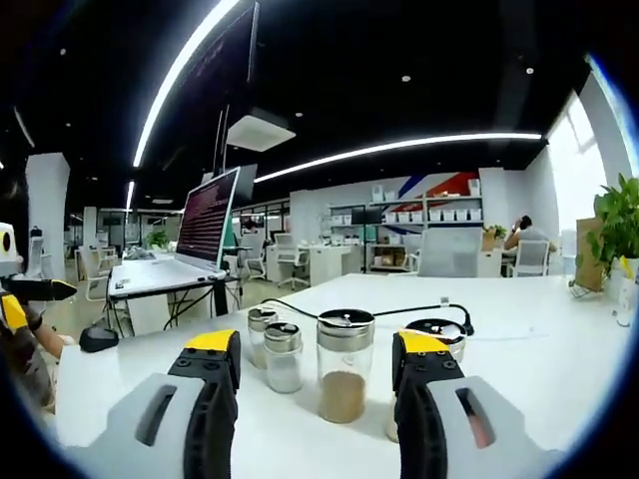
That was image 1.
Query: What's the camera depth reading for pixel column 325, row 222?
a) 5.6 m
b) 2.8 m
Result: a
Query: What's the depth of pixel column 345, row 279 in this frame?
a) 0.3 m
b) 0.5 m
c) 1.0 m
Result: c
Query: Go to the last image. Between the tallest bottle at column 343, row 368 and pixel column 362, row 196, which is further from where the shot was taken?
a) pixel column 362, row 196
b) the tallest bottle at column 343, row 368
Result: a
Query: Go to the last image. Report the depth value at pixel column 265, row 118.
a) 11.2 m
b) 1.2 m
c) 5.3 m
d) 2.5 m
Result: d
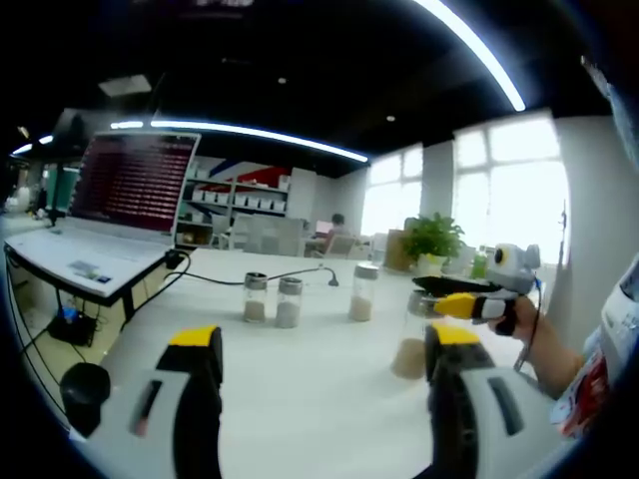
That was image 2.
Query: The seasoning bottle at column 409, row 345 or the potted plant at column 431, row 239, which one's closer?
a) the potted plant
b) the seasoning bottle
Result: b
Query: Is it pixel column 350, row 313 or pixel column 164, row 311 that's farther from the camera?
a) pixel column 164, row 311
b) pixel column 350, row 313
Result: b
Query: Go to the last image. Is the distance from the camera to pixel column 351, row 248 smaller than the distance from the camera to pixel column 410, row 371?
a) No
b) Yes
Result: a
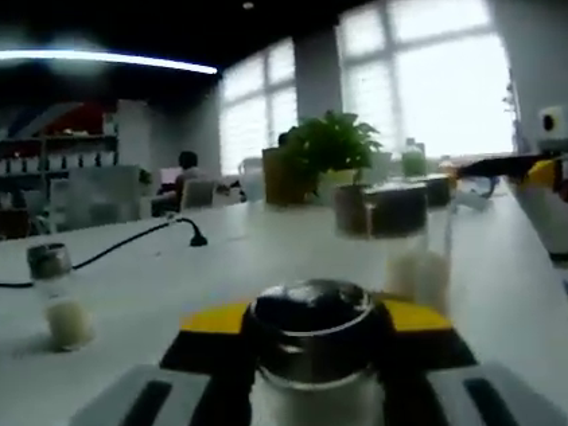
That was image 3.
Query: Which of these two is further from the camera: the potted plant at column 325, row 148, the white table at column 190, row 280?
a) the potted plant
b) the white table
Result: a
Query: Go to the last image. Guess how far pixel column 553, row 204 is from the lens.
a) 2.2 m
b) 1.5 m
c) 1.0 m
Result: b
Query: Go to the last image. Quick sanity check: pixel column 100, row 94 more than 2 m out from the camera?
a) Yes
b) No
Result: a
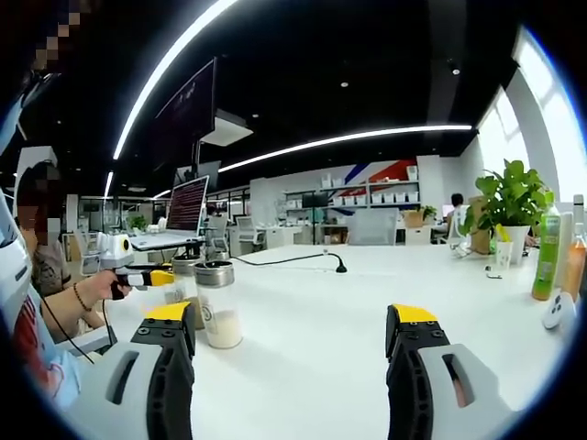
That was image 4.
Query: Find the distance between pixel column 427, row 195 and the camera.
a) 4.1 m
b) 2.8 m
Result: a
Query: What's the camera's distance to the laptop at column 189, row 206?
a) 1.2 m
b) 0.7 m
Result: b
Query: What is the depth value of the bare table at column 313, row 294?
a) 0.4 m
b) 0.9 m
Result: a
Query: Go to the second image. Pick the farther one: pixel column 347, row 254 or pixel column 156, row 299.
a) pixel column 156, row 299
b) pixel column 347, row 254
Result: b
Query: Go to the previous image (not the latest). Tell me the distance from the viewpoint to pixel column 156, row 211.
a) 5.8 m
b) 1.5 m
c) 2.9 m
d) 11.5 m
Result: c
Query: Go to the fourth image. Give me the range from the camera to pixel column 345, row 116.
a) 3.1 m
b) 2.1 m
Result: a
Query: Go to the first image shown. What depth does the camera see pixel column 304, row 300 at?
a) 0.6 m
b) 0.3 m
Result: a
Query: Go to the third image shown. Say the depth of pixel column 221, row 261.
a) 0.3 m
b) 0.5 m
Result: b
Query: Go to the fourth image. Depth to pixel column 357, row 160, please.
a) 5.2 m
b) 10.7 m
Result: a
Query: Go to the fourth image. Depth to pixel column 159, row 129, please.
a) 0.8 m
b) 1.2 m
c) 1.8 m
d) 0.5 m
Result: a
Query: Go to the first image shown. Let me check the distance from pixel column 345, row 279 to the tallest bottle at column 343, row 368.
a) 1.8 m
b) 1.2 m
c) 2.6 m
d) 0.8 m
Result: d
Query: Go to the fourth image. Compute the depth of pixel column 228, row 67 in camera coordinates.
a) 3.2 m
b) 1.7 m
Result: b
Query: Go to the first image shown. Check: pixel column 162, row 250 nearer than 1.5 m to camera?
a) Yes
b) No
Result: b
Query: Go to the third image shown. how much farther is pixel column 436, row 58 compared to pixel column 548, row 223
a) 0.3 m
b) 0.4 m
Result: b
